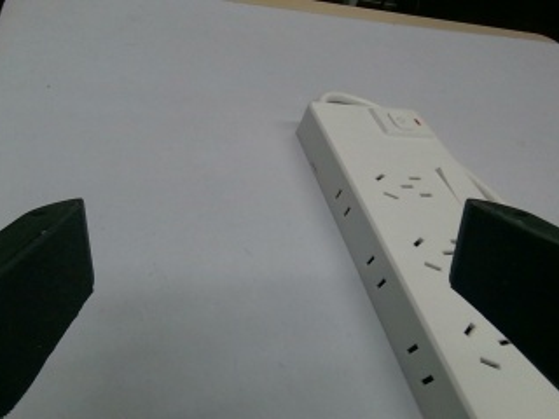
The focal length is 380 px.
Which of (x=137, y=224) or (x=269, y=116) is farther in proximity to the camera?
(x=269, y=116)

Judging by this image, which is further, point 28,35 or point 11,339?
point 28,35

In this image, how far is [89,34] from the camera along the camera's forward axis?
27.9cm

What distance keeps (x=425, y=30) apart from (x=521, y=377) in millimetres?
446

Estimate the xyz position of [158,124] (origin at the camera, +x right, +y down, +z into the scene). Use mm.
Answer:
(-76, -53, 232)

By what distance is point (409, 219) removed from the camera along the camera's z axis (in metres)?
0.20

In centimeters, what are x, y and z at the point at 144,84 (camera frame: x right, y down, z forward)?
(-9.4, -8.7, 25.5)

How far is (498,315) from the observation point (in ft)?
0.28

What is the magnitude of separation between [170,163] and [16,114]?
0.09 meters

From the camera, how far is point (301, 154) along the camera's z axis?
251 mm

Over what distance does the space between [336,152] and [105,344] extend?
0.503 ft

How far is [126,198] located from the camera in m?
0.19

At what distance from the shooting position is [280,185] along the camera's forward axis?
22.5 cm

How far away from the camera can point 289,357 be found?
158 millimetres

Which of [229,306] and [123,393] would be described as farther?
[229,306]

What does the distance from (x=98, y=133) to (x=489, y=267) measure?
20.4 centimetres

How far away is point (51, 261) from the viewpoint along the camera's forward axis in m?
0.07

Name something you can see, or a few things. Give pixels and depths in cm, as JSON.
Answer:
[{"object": "strip", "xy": [409, 245], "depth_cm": 18.7}]
